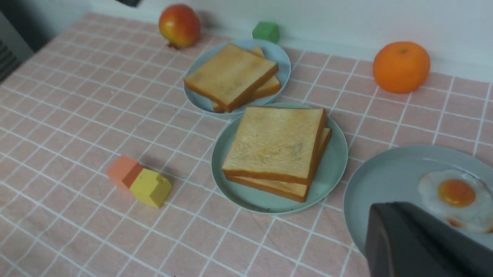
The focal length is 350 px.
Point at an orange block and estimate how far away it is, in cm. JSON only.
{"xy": [124, 171], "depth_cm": 48.6}
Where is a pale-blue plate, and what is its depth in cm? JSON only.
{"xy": [274, 53], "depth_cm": 60.7}
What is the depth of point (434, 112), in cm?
47.8
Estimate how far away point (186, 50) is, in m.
0.701
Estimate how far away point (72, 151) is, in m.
0.587
